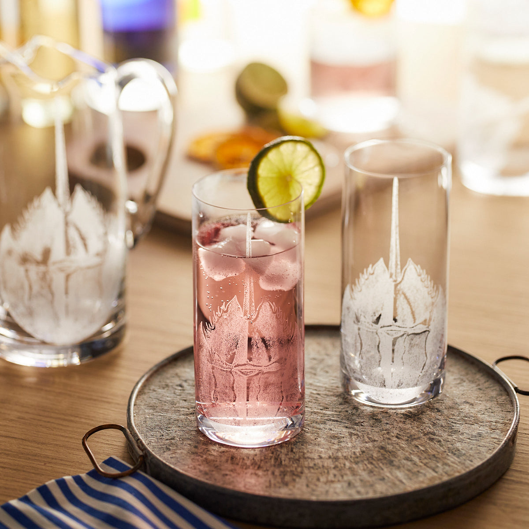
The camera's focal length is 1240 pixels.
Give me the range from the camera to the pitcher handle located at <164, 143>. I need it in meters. 0.859 meters.
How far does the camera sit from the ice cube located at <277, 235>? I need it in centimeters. 67.5 centimeters.
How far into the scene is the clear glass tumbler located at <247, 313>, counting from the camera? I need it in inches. 26.6 inches.
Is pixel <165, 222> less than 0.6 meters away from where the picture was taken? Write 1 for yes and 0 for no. 0
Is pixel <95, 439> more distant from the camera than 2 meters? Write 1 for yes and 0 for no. 0
